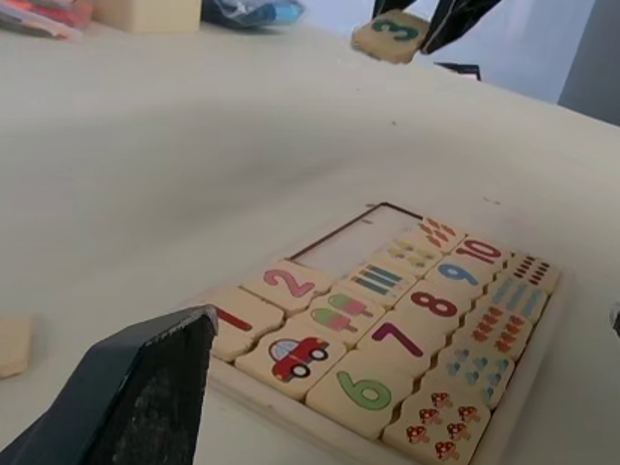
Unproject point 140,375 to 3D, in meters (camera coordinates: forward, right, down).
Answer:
(0.072, -0.020, 0.017)

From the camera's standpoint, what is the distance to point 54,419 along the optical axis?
2.55 inches

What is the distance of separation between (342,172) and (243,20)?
43.9 cm

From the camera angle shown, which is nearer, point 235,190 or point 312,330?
point 312,330

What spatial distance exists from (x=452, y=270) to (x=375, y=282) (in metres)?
0.048

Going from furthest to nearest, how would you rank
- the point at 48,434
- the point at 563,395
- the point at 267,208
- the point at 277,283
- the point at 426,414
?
1. the point at 267,208
2. the point at 277,283
3. the point at 563,395
4. the point at 426,414
5. the point at 48,434

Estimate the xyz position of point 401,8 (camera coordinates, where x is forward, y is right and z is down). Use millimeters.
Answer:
(273, 42, -103)

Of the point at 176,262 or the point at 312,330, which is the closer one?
the point at 312,330

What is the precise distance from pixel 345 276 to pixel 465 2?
0.419ft

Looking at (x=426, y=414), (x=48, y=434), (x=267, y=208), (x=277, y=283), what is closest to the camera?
(x=48, y=434)

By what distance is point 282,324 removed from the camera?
9.16 inches

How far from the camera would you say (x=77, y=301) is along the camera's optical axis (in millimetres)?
228

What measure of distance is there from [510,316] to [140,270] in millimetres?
164

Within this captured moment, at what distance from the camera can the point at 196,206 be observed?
12.57 inches

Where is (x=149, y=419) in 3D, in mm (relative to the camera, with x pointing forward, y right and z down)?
(74, -20, 23)

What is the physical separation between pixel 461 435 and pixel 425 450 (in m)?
0.017

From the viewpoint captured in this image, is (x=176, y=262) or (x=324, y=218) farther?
(x=324, y=218)

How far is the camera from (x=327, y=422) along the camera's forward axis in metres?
0.189

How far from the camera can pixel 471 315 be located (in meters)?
0.258

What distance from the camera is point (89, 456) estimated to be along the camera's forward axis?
0.196ft

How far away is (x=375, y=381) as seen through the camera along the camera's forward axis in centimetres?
20.7

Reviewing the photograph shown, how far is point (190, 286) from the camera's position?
9.85 inches

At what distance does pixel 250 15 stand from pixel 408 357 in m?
0.637
